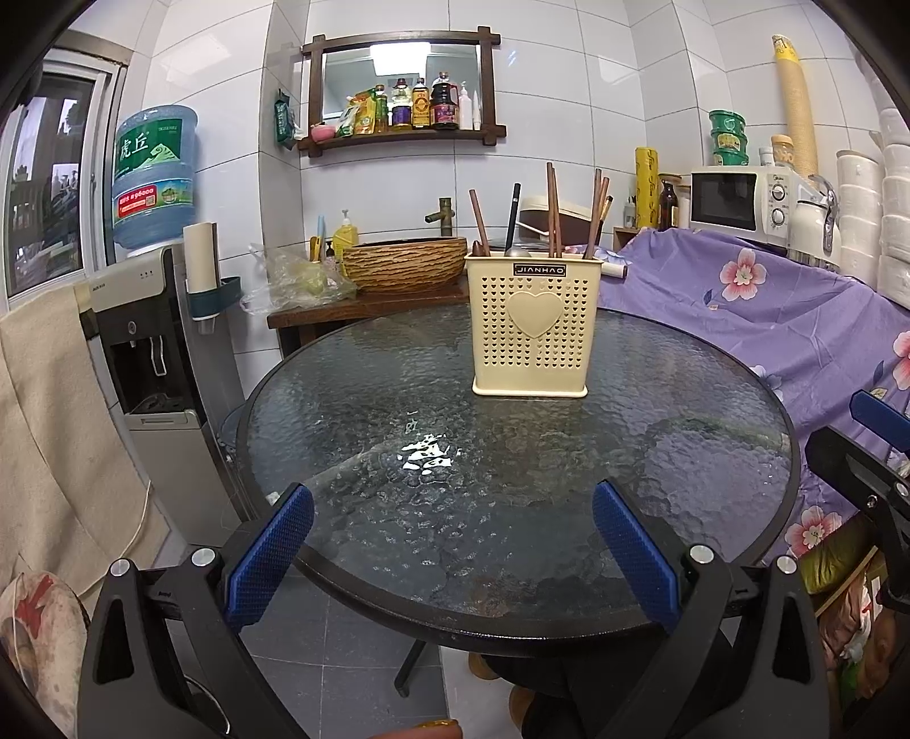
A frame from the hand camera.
- What's the distance between the cream utensil holder located at (x=532, y=308) and the purple flowered cloth located at (x=712, y=275)? Answer in a sentence.
- The Euclidean distance from the cream utensil holder located at (x=532, y=308) to the purple flowered cloth located at (x=712, y=275) measures 0.838 meters.
- Tell me how wide the cream utensil holder is. Answer in a sentence.
- The real-world width of the cream utensil holder is close to 0.130 meters.
- Between the purple flowered cloth and the cream utensil holder, what's closest to the camera? Answer in a sentence.
- Measured from the camera, the closer of the purple flowered cloth and the cream utensil holder is the cream utensil holder.
